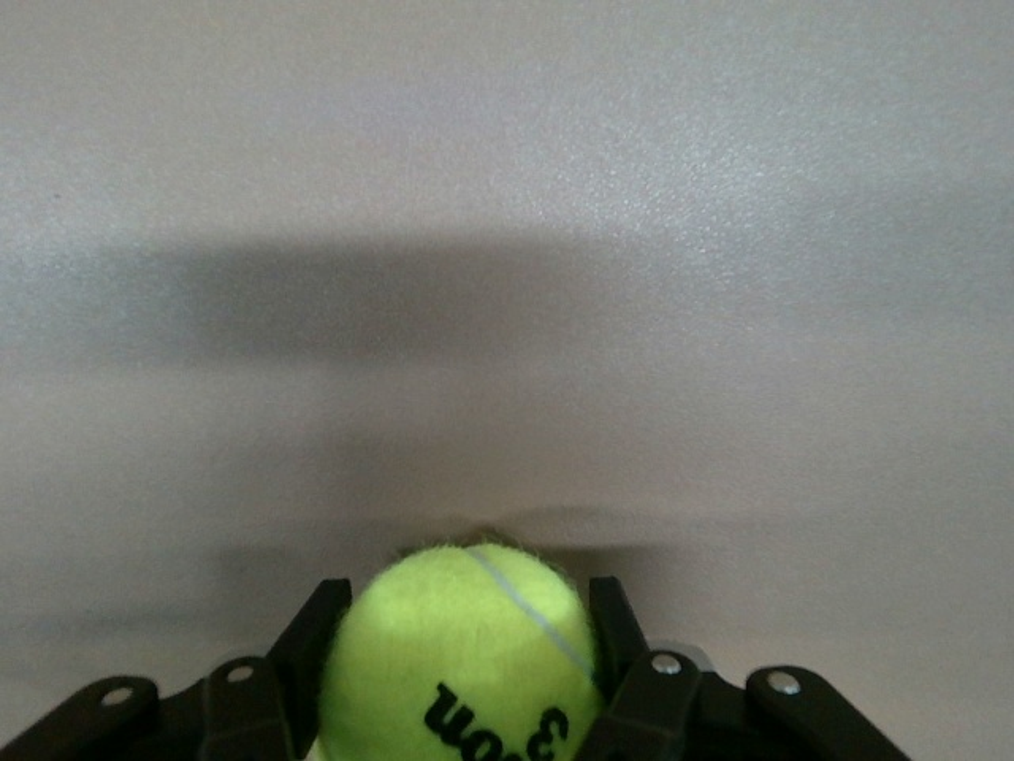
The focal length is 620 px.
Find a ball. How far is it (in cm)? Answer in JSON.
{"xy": [463, 658], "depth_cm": 11.5}
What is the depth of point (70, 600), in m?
0.168
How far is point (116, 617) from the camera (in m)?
0.169
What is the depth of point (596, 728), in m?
0.089
